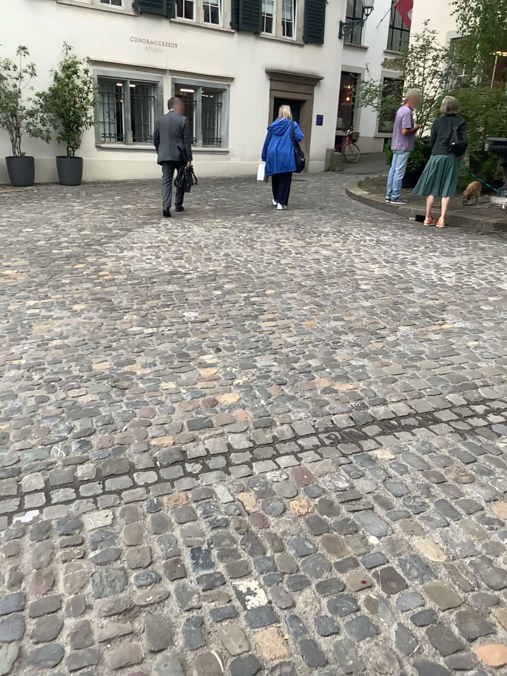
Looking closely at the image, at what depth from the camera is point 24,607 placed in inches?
65.5

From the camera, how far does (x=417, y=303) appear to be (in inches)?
174

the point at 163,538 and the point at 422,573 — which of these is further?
the point at 163,538

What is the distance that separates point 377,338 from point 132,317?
68.7 inches

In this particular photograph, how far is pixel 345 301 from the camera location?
4.48 m

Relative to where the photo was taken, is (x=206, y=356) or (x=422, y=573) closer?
(x=422, y=573)

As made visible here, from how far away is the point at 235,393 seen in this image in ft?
9.80

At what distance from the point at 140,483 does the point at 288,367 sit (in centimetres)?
129

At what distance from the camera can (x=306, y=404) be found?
2902 millimetres

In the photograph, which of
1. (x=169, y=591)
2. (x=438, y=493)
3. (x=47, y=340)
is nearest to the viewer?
(x=169, y=591)

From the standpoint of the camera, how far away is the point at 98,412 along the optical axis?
2.80 metres

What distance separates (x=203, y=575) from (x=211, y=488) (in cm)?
48

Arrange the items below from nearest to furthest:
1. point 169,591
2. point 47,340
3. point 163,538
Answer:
point 169,591 < point 163,538 < point 47,340

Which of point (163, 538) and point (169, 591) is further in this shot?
point (163, 538)

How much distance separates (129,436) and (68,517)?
0.58 metres

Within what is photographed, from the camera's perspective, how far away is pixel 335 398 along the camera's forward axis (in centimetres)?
296

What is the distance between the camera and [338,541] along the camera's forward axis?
1940 millimetres

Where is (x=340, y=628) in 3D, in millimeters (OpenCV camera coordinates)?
(250, 844, 1600)

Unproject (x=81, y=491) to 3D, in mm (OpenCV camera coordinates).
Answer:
(-670, 631, 2217)

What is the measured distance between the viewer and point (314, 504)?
7.03 feet

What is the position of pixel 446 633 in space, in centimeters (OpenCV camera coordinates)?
(54, 85, 158)

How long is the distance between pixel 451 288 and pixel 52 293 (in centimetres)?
334

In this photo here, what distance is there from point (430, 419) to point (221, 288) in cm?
246
